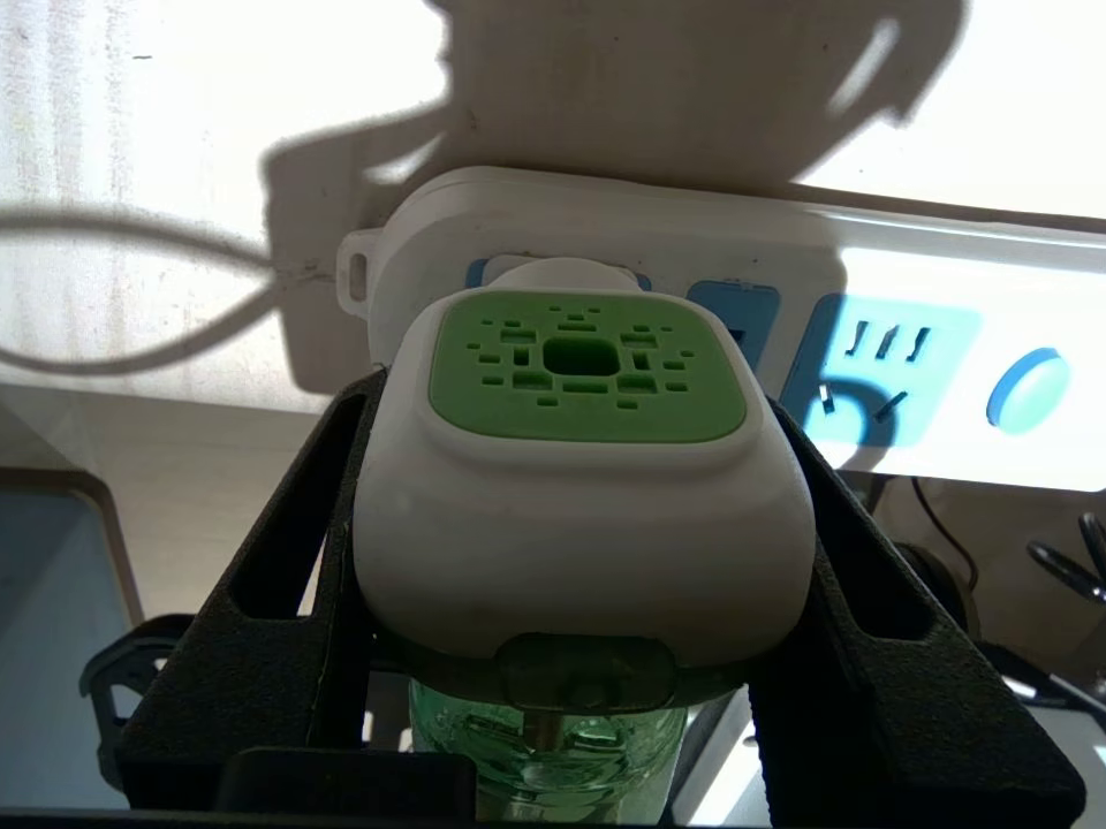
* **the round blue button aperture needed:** 0.8 inches
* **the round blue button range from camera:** 6.2 inches
